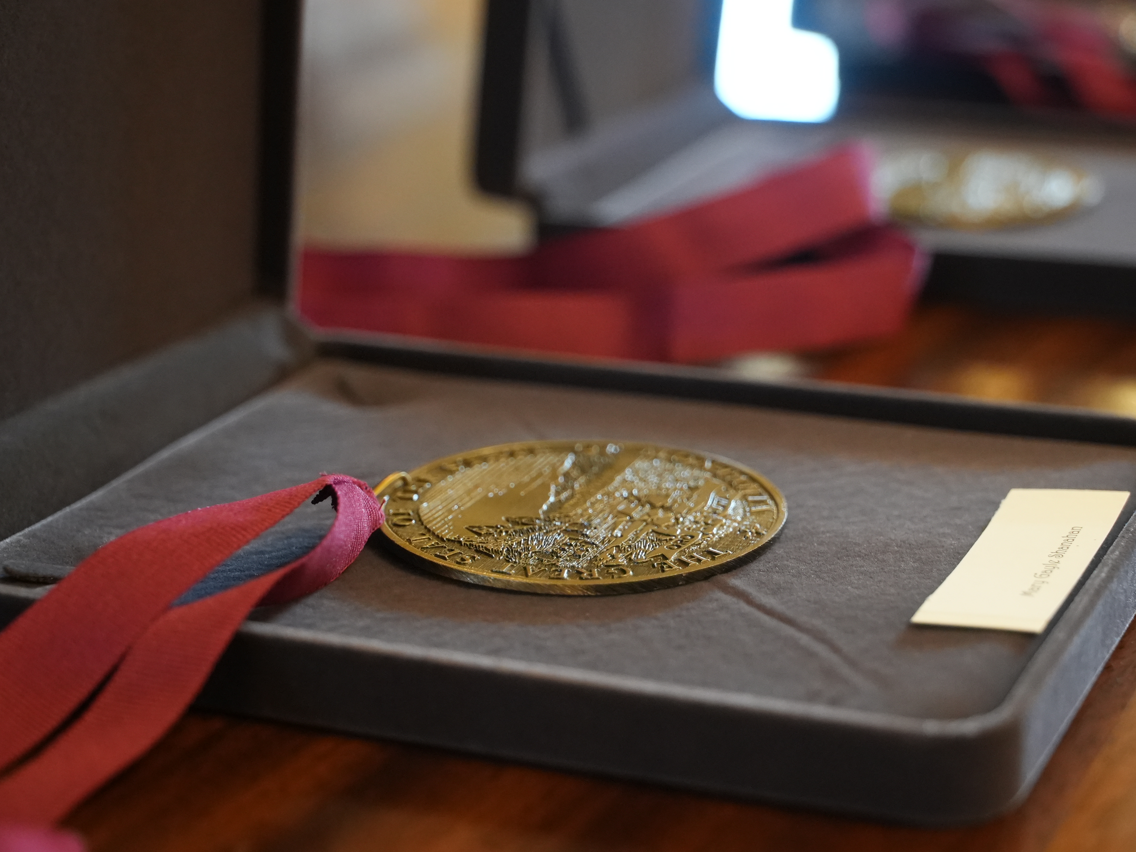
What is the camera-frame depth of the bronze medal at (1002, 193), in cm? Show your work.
Edges: (876, 187), (1102, 187)
Physical size parallel to the image plane ≈ 6.2 cm
Size in pixels = 1102 − 876 = 226 px
Focal length ≈ 2490 px
Depth = focal length × physical size / size in pixels = 2490 × 6.2 / 226 = 68.3 cm
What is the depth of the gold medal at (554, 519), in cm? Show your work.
Edges: (385, 516), (785, 516)
Physical size parallel to the image plane ≈ 7.3 cm
Size in pixels = 785 − 385 = 400 px
Depth = focal length × physical size / size in pixels = 2490 × 7.3 / 400 = 45.4 cm
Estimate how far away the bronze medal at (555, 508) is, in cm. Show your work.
Edges: (384, 516), (785, 516)
Physical size parallel to the image plane ≈ 7.3 cm
Size in pixels = 785 − 384 = 401 px
Depth = focal length × physical size / size in pixels = 2490 × 7.3 / 401 = 45.3 cm
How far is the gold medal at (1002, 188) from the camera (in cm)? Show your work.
Edges: (876, 188), (1102, 188)
Physical size parallel to the image plane ≈ 6.2 cm
Size in pixels = 1102 − 876 = 226 px
Depth = focal length × physical size / size in pixels = 2490 × 6.2 / 226 = 68.3 cm
